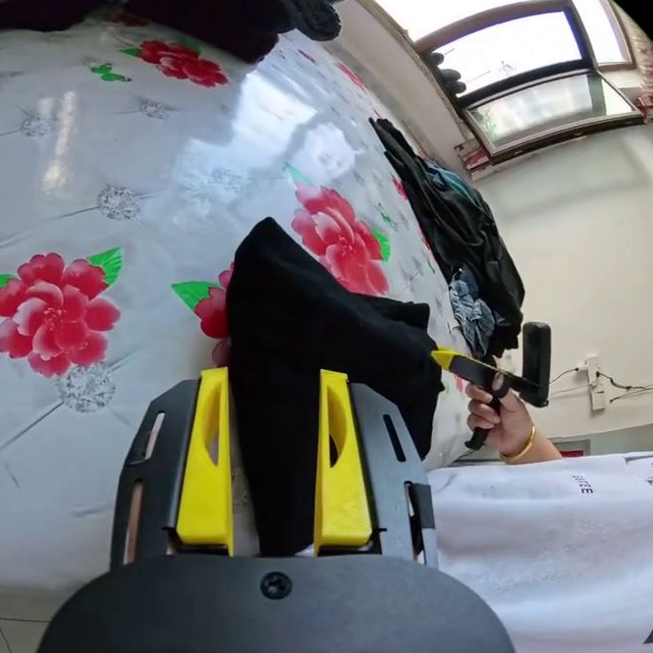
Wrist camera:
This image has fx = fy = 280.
How far is the surface at [464, 236] from where the picture was taken, in cm?
99.7 centimetres

Depth estimate for the surface at [373, 461], please. Report lengths in cm.
7.9 centimetres

If I drew a straight line from the surface at [276, 129] to the surface at [267, 444], how long would it be, in cm?
50.0 centimetres

Depth-wise, the surface at [495, 290] or the surface at [288, 524]: which comes first?
the surface at [288, 524]

What's the depth of the surface at [61, 362] in this frame, in cm?
12.7 centimetres

Length of the straight line joining the surface at [373, 461] and the surface at [288, 524], in cm?
17.3 centimetres

